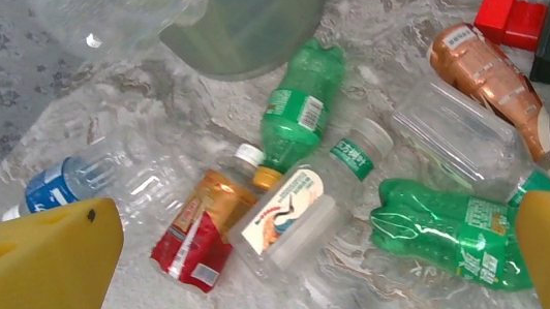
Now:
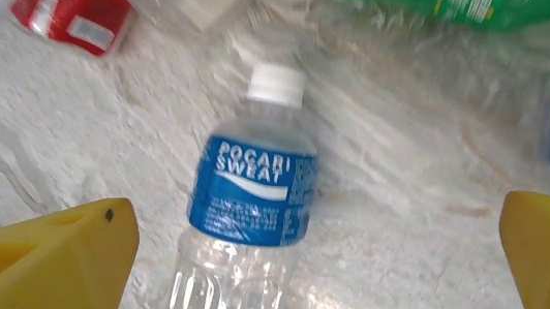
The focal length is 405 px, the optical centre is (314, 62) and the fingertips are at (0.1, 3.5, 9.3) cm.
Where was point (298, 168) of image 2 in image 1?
out of view
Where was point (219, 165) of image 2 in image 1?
out of view
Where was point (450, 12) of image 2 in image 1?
[468, 275]
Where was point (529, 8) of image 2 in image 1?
[524, 278]
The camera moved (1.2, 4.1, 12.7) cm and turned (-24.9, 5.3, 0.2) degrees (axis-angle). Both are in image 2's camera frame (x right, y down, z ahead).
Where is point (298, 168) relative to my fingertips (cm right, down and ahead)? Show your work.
Same point in image 1: out of view, so can't triangulate
Estimated depth ≈ 20.1 cm
Right of the camera = (x - centre x) × depth / focal length = (298 - 314) × 20.1 / 405 = -0.8 cm
Down from the camera = (y - centre y) × depth / focal length = (168 - 62) × 20.1 / 405 = 5.3 cm
From the fingertips = (right, down, depth) - fingertips = (-0.8, 5.3, 20.1) - (0.1, 3.5, 9.3) = (-0.9, 1.8, 10.8) cm
Is that point where the fingertips would close? no
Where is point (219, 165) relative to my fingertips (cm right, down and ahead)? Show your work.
Same point in image 1: out of view, so can't triangulate
Estimated depth ≈ 19.4 cm
Right of the camera = (x - centre x) × depth / focal length = (219 - 314) × 19.4 / 405 = -4.6 cm
Down from the camera = (y - centre y) × depth / focal length = (165 - 62) × 19.4 / 405 = 4.9 cm
From the fingertips = (right, down, depth) - fingertips = (-4.6, 4.9, 19.4) - (0.1, 3.5, 9.3) = (-4.7, 1.4, 10.1) cm
Is that point where the fingertips would close? no
